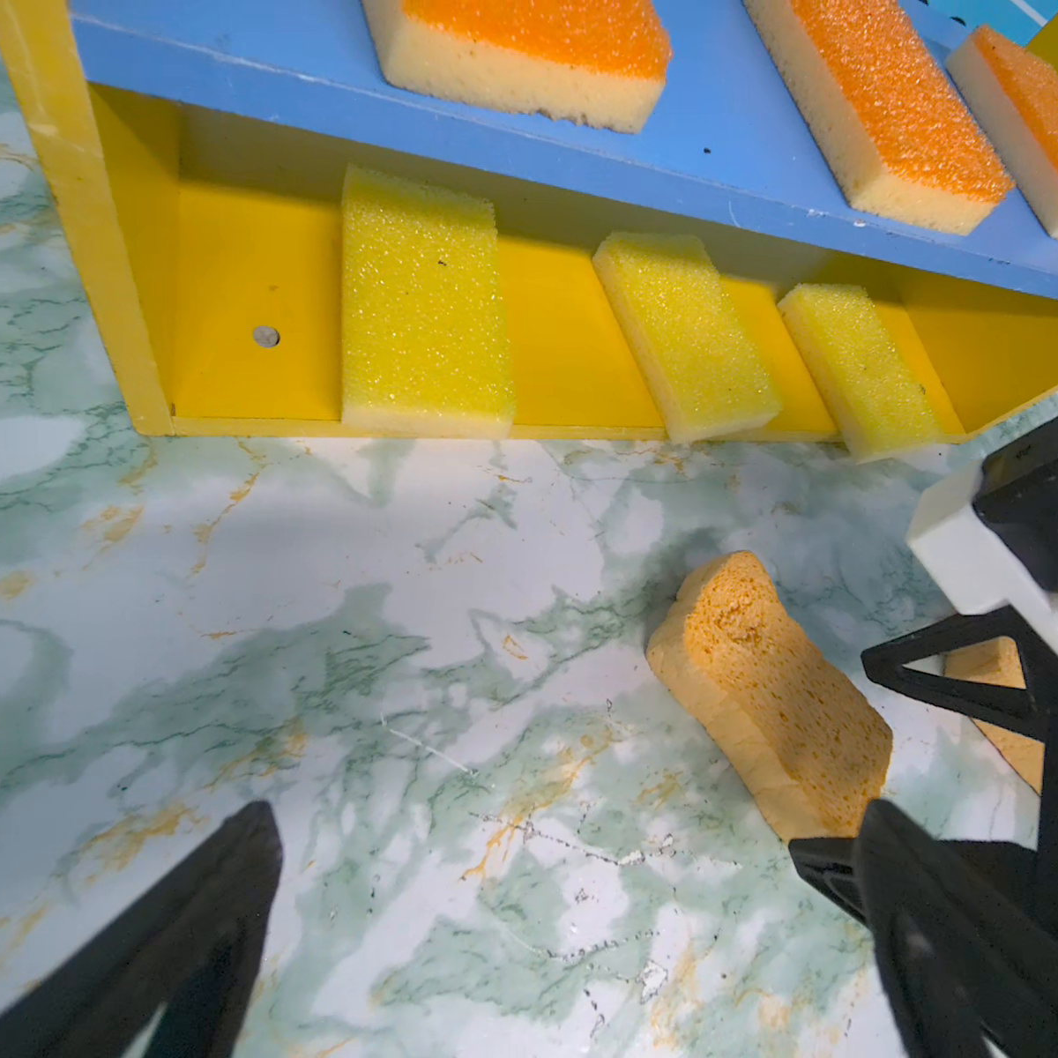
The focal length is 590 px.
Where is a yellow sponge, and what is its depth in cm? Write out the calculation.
Position in the image: (425, 350)
Edges: (342, 301), (502, 301)
Size in the image = 502 − 342 = 160 px
Real size ≈ 6.9 cm
Distance = focal length × real size ÷ size in the image = 590 × 6.9 ÷ 160 = 25.4 cm
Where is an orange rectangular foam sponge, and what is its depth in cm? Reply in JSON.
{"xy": [919, 170], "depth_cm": 19.7}
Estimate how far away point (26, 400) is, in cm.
20.6
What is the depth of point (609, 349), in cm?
32.0
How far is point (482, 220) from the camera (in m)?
0.29
